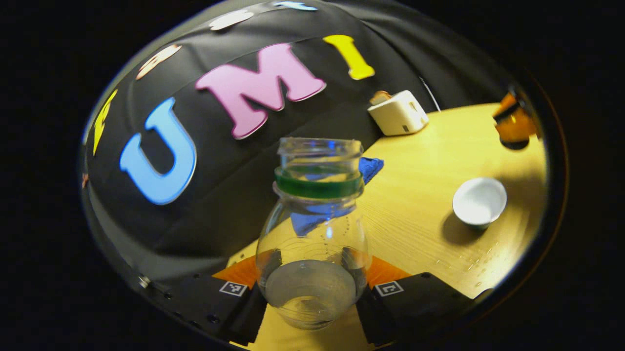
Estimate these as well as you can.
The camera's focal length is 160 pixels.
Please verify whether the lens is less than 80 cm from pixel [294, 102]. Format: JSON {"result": true}
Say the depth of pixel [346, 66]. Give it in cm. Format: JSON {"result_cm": 50.7}
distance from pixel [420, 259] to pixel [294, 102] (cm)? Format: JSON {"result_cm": 57.3}
